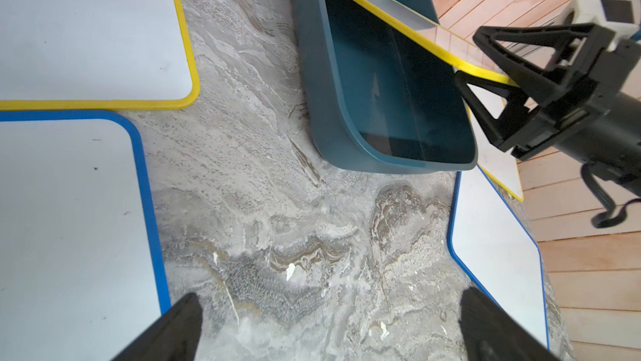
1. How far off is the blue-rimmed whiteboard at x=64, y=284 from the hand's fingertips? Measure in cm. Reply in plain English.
Distance from the fingertips to the blue-rimmed whiteboard at x=64, y=284: 15.2 centimetres.
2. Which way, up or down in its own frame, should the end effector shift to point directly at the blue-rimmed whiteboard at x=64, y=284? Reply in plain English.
Go down.
